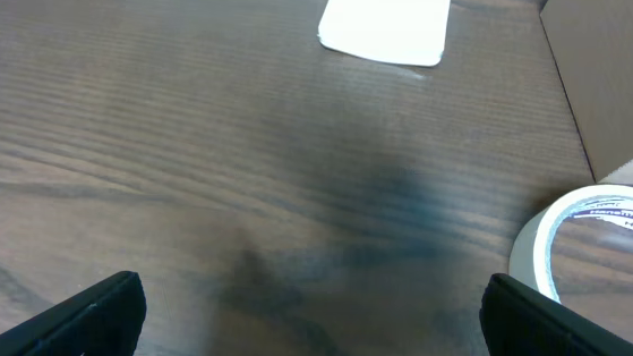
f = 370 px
Distance between end-effector fingertips and the box near <605, 15>?
[A] 4.9 cm [B] 13.2 cm [C] 21.6 cm [D] 8.1 cm
C
Does the end effector need a leftward or rightward shift to align with the white tape roll near <622, 205>?
[A] left [B] right
B
gripper pushed 10 cm where it points... still short of the white tape roll near <622, 205>?
[A] Yes [B] No
B
